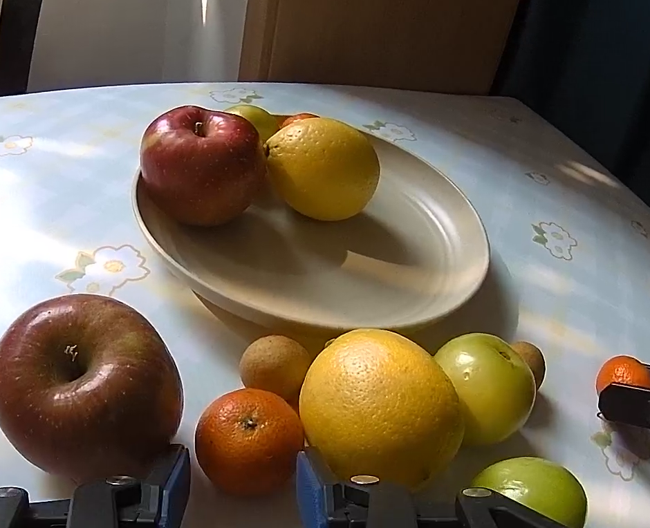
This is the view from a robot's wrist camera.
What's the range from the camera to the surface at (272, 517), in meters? The surface at (272, 517) has a depth from the camera of 0.17 meters.
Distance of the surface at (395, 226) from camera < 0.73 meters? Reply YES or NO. YES.
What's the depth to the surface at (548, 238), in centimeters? The surface at (548, 238) has a depth from the camera of 37 centimeters.
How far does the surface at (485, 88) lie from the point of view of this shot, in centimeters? Measured from the camera, the surface at (485, 88) is 65 centimeters away.
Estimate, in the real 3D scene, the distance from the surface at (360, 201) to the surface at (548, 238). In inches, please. The distance from the surface at (360, 201) to the surface at (548, 238) is 7 inches.
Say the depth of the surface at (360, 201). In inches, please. Measured from the camera, the surface at (360, 201) is 11 inches away.
